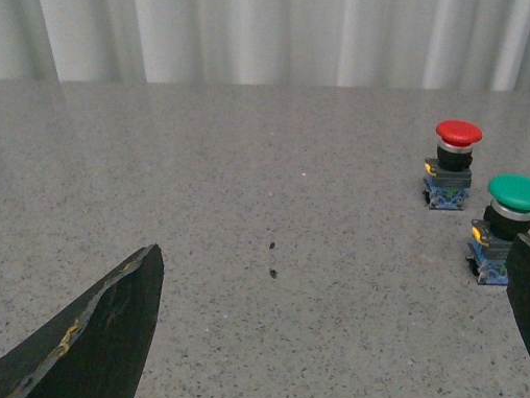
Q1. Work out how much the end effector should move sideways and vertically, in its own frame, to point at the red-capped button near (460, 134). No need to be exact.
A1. 14 cm to the right, then 8 cm down

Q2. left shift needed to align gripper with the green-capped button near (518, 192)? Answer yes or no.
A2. No

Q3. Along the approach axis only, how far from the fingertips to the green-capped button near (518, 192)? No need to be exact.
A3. 15 cm

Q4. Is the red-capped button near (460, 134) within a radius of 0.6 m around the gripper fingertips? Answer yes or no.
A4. Yes

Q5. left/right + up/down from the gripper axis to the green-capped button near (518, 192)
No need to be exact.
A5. 14 cm to the right, then 8 cm down

